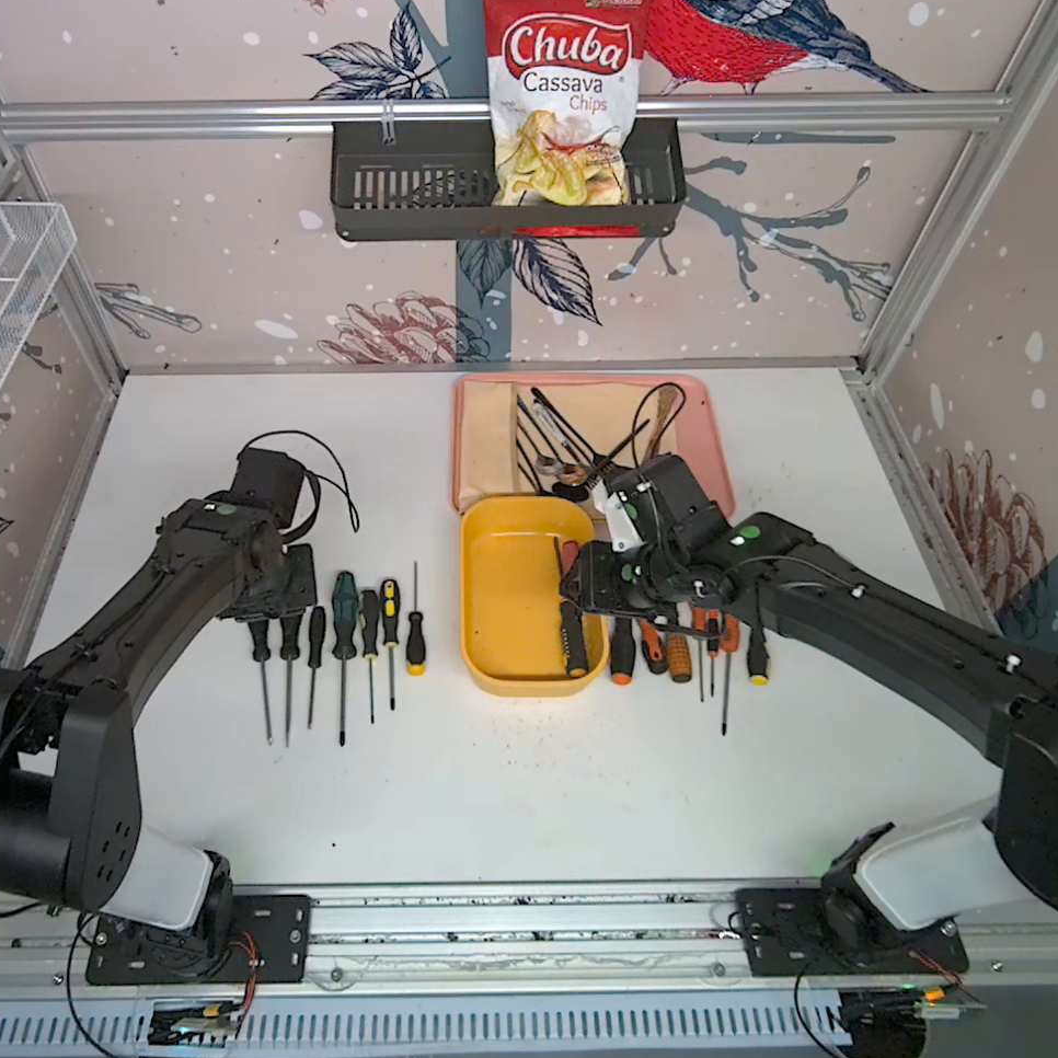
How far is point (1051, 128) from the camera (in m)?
0.94
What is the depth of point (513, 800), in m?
0.85
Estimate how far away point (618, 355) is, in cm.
126.8
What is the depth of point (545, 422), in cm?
114.8
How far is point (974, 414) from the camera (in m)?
1.09
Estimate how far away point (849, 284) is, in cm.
120.3
